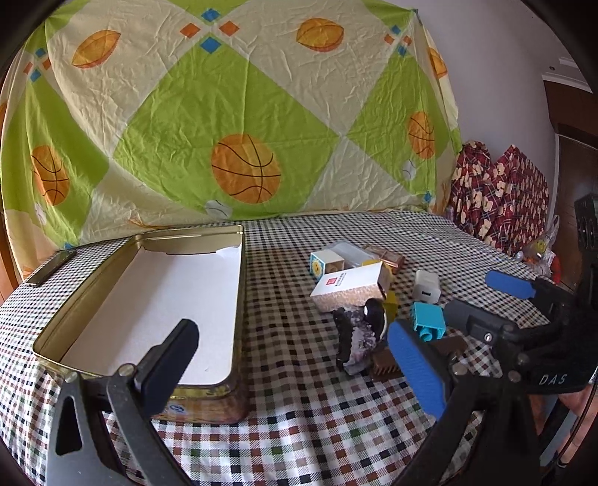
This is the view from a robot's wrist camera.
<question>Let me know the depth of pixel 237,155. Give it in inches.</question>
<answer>17.6 in</answer>
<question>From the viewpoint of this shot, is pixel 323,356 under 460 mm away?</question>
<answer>Yes</answer>
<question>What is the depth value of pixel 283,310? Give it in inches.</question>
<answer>9.6 in</answer>
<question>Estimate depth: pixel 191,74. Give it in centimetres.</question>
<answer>33.2 cm</answer>
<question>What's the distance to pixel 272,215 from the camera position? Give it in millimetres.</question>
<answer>547 mm</answer>
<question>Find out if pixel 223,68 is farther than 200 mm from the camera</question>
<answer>Yes</answer>
